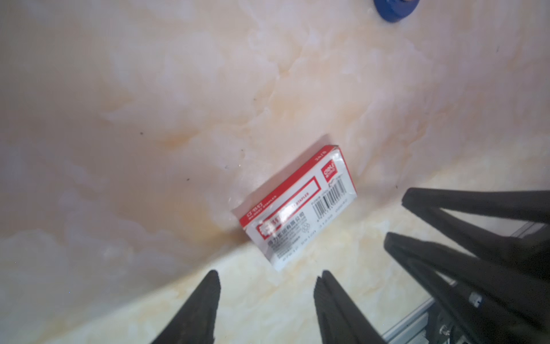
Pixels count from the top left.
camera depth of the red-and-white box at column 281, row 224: 10.9 centimeters
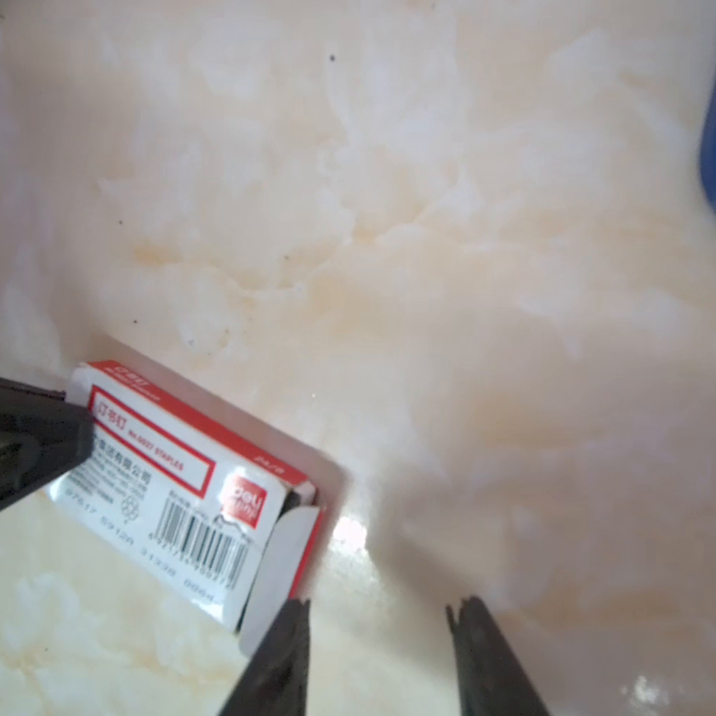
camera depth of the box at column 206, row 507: 12.0 centimeters
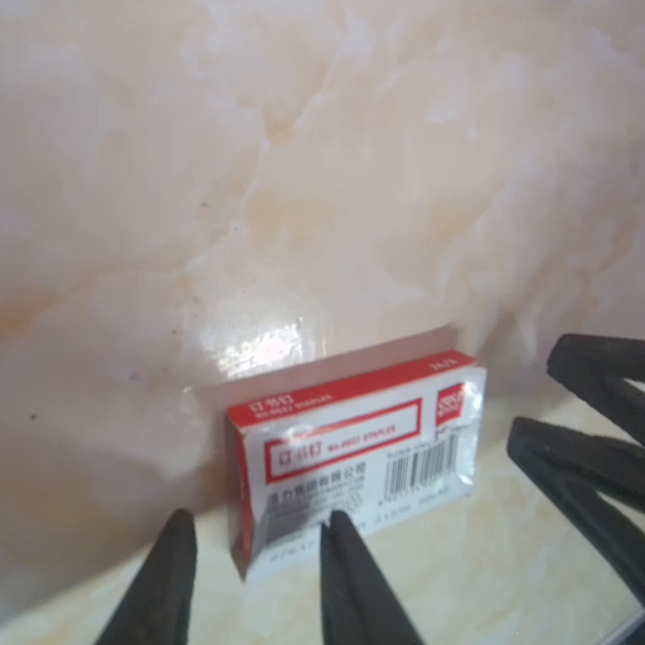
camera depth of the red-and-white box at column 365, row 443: 10.4 centimeters
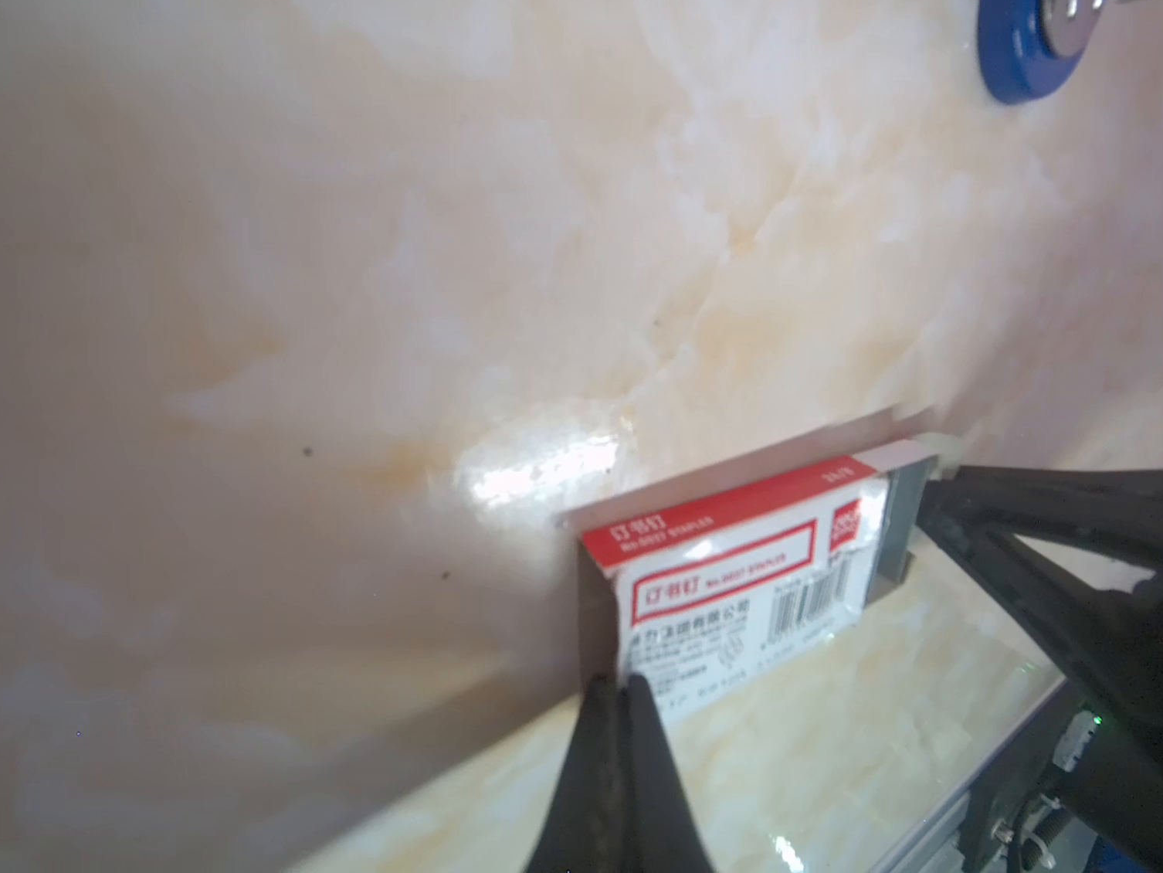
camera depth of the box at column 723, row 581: 9.8 centimeters
